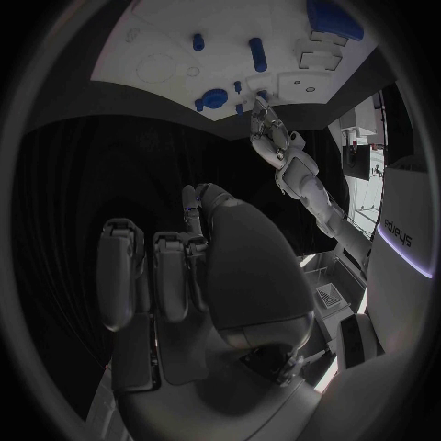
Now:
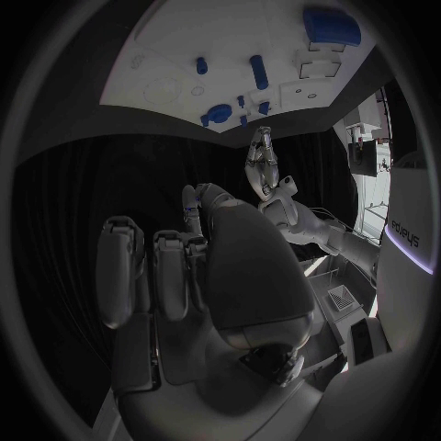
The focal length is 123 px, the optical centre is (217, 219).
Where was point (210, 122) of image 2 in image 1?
[205, 107]
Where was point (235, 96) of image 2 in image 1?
[232, 80]
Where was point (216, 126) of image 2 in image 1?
[210, 112]
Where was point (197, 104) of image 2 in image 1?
[191, 86]
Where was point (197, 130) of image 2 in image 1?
[190, 115]
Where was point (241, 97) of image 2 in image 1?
[237, 83]
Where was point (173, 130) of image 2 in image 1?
[165, 113]
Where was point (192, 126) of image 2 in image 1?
[186, 110]
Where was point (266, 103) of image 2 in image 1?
[264, 92]
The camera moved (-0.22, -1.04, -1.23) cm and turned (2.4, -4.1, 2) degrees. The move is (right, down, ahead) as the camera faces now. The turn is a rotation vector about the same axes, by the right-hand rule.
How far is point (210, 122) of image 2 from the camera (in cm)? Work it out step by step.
Match in image 1: (205, 107)
Lens distortion: too large to triangulate
Depth ≈ 32.0 cm
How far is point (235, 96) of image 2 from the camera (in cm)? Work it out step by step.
Match in image 1: (232, 80)
Lens distortion: too large to triangulate
Depth ≈ 20.8 cm
